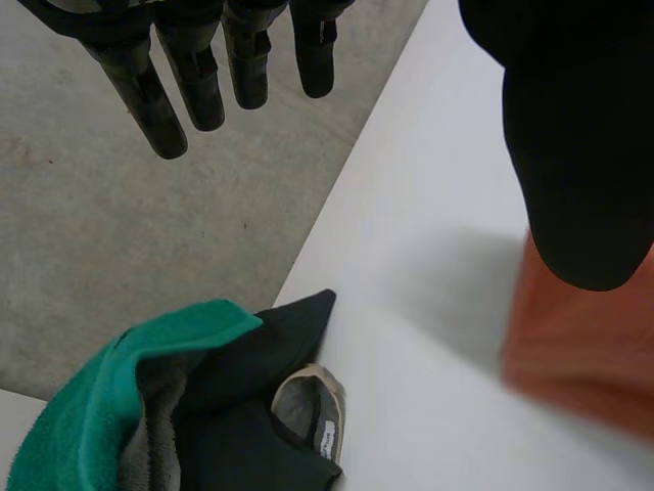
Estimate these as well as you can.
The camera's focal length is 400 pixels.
Prompt: What's the distance from my viewpoint to the black garment at (x=254, y=378) in centimetres? Answer in a sentence.
Response: The estimated depth of the black garment at (x=254, y=378) from the camera is 37.1 centimetres.

Prompt: Tell me: the green cloth at (x=92, y=408) or the surface at (x=81, y=283), which is nearer the camera? Answer in a sentence.
Response: In the depth comparison of the green cloth at (x=92, y=408) and the surface at (x=81, y=283), the closer one is the green cloth at (x=92, y=408).

Prompt: Figure out whether the surface at (x=592, y=428) or the surface at (x=260, y=202) is nearer the camera. Answer in a sentence.
Response: Of the surface at (x=592, y=428) and the surface at (x=260, y=202), the one nearer the lens is the surface at (x=592, y=428).

Prompt: Would you say the surface at (x=72, y=265) sits under 100 centimetres away from the camera? Yes or no?
Response: yes

Prompt: Estimate the camera's range to the surface at (x=294, y=113). Use centimetres. Answer in a sentence.
Response: The distance between the lens and the surface at (x=294, y=113) is 62.9 centimetres.

Prompt: Does the surface at (x=249, y=324) fall at a range of less than 18 centimetres from the camera? Yes or no?
Response: no

